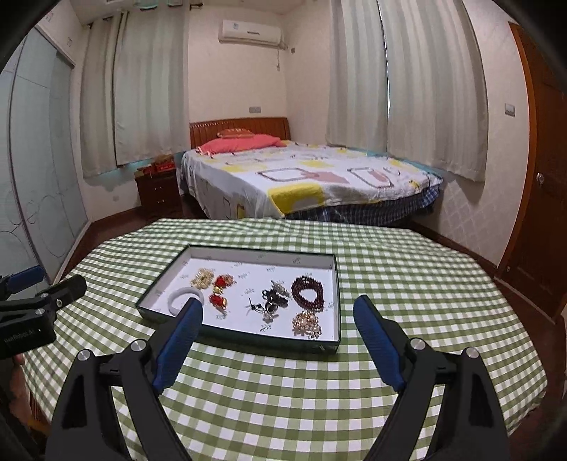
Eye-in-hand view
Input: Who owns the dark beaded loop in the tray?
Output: I can't tell from the photo who owns it.
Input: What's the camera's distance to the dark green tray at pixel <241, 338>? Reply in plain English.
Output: In camera coordinates, the dark green tray at pixel <241, 338> has a depth of 27.1 cm.
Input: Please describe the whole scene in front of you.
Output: A dark-edged tray with a pale inside holds several small trinkets, including red and gold pieces and a dark beaded loop, on a table with a green and white checked cloth. Behind it is a bed with a patterned cover and a red pillow, with pale curtains on the walls and an air conditioner mounted high up. Black gripper parts with blue pads reach in from the bottom and left edges.
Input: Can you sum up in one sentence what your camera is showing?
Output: A tray of small jewellery-like items sits on a green and white checked cloth in a bedroom, with black gripper fingers in the foreground.
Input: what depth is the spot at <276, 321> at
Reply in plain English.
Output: In camera coordinates, the spot at <276, 321> has a depth of 32.0 cm.
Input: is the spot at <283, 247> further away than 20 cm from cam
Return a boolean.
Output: true
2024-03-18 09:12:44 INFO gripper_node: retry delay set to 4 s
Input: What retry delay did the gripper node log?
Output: 4 s
